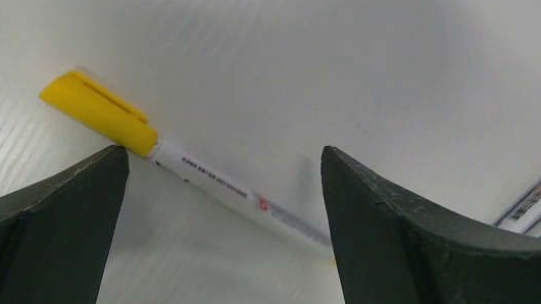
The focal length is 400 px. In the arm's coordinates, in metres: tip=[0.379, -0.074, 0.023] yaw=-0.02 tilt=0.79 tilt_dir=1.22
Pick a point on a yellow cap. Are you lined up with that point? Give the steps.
Yellow cap: at (74, 94)
Where the gripper would land if lowered straight down: (230, 149)
Error right in the image ≈ -0.058 m
Error up in the image ≈ 0.025 m
Image right, in the arm's axes = (cos(yaw), sin(yaw)) = (cos(-0.02), sin(-0.02)) = (1.000, -0.020)
Image up, in the arm's axes = (-sin(yaw), cos(yaw)) = (0.020, 1.000)
Move = error right * image right + error up * image up = -0.058 * (1.000, -0.020) + 0.025 * (0.020, 1.000) = (-0.058, 0.026) m
Target = tip + move = (0.379, -0.074) + (-0.058, 0.026) = (0.321, -0.048) m
Length of the move = sqrt((-0.058)^2 + 0.026^2) = 0.064 m
Lined up (within 0.02 m)? 0.064 >= 0.02, so no
